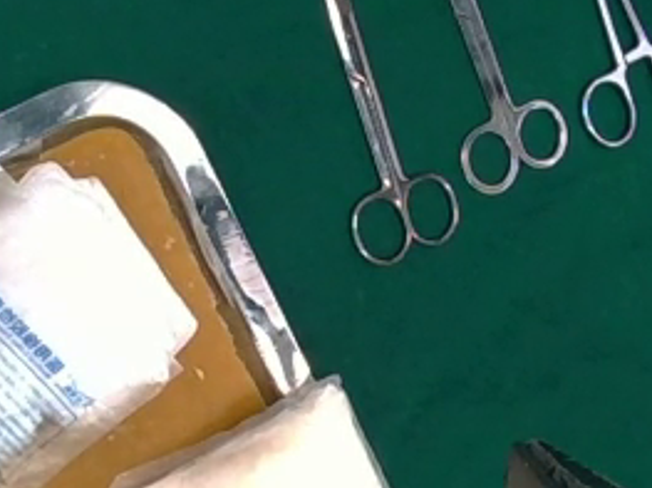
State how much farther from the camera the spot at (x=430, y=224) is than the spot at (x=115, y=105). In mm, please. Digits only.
66
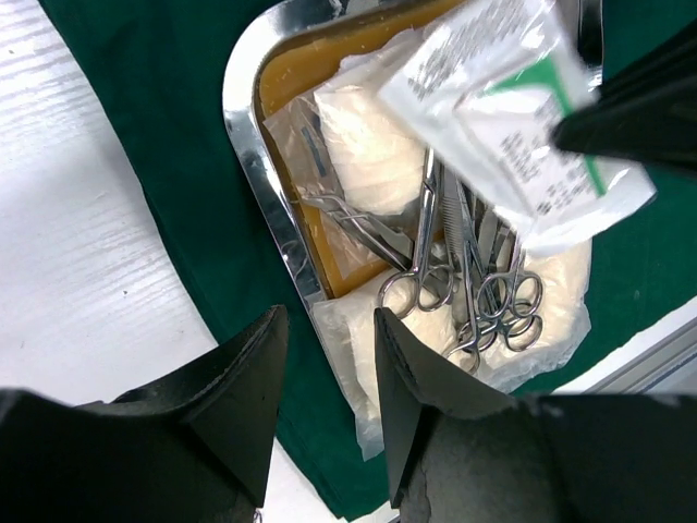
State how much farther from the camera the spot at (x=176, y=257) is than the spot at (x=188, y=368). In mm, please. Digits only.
95
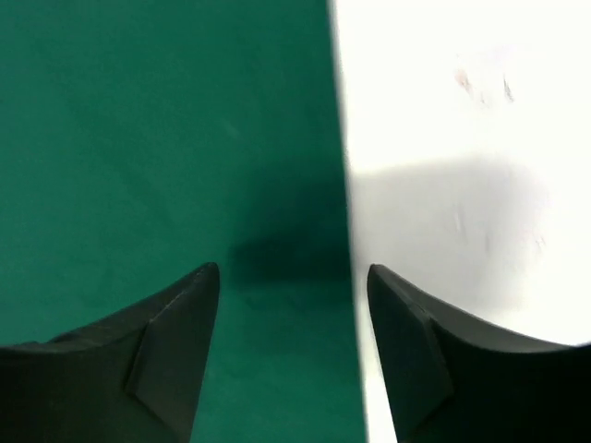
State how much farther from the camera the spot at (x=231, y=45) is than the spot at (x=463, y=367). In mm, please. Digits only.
77
